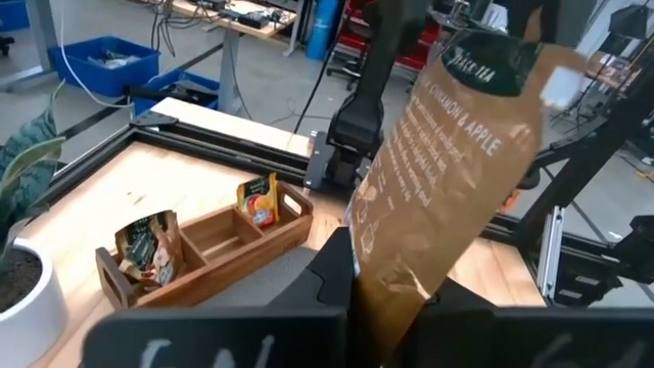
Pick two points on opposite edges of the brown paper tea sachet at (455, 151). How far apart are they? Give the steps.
True size ~ 6.5 cm
Endpoints: (360, 316), (520, 41)
Size in the image = sqrt((520 - 360)**2 + (316 - 41)**2) = 318 px
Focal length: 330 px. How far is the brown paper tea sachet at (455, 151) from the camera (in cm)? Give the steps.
Distance from the camera = focal length * true size / size in the image = 330 * 6.5 / 318 = 6.7 cm
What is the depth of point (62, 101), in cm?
203.9
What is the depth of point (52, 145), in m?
0.171
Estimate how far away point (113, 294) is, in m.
0.319
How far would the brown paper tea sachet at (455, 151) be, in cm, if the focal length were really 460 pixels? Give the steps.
Distance from the camera = focal length * true size / size in the image = 460 * 6.5 / 318 = 9.4 cm
